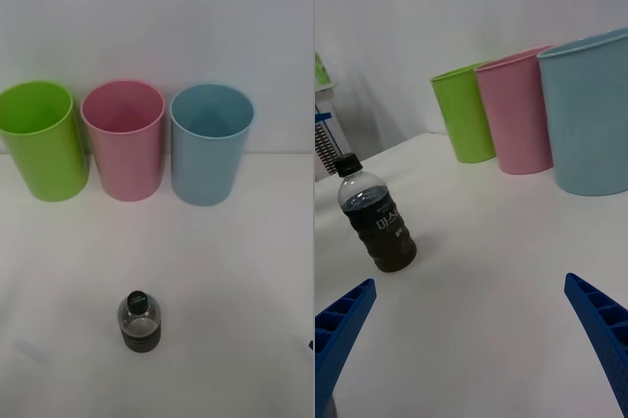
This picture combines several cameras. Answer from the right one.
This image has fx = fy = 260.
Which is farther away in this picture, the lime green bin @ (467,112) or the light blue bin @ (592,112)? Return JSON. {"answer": "lime green bin"}
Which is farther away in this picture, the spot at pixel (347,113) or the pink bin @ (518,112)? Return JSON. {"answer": "spot at pixel (347,113)"}
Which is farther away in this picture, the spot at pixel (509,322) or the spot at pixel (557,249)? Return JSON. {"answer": "spot at pixel (557,249)"}
